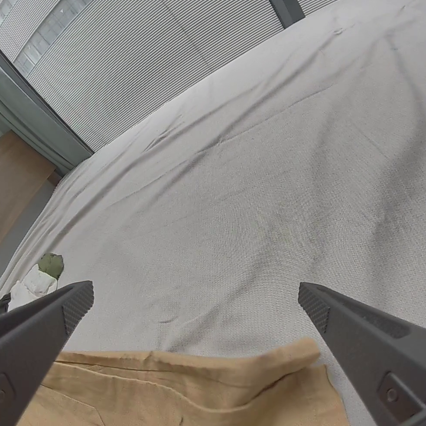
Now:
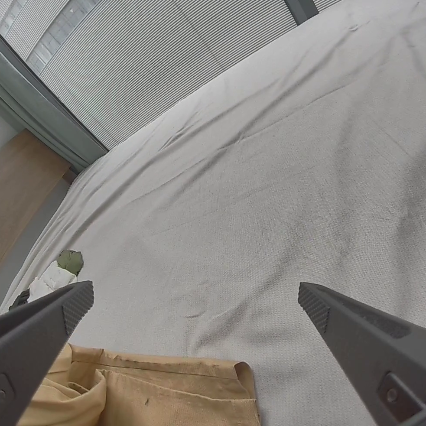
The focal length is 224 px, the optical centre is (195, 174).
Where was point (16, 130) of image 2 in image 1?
[1, 131]
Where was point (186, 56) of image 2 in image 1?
[172, 59]
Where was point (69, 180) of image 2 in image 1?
[54, 182]
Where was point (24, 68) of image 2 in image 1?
[11, 69]
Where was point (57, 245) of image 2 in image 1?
[40, 248]
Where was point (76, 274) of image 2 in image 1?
[56, 278]
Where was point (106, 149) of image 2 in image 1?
[91, 152]
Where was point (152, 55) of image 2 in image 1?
[138, 57]
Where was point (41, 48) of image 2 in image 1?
[31, 49]
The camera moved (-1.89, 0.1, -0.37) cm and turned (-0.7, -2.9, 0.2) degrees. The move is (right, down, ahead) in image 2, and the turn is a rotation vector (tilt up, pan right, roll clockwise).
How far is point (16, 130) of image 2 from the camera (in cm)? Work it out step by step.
In image 1: (1, 131)
Lens distortion: too large to triangulate
Depth ≈ 119.0 cm
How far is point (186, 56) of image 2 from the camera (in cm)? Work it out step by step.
In image 1: (172, 59)
Lens distortion: too large to triangulate
Depth ≈ 106.9 cm
